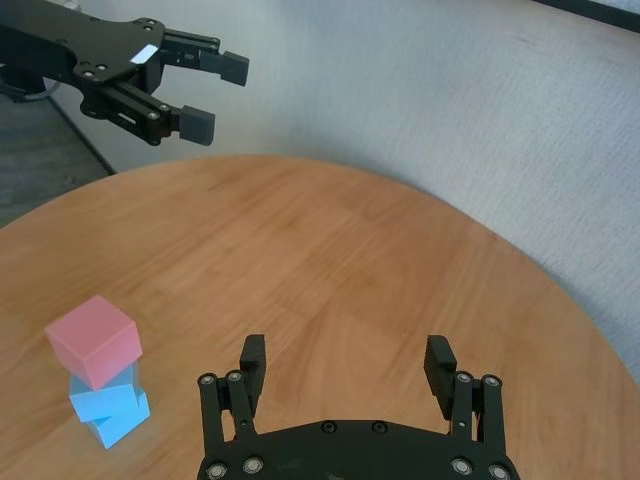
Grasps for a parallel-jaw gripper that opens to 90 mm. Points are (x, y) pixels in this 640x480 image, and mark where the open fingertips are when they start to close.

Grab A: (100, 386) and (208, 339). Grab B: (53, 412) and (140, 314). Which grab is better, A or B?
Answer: B

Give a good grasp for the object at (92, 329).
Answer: [[41, 392], [160, 343]]

